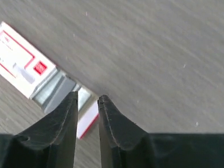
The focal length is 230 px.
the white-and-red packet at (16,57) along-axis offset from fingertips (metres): 0.060
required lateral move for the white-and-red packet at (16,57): left
